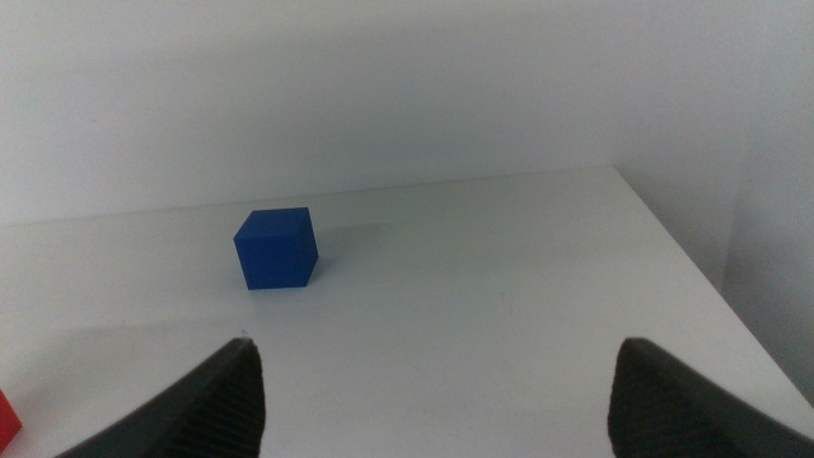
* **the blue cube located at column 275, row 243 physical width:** 2.7 inches
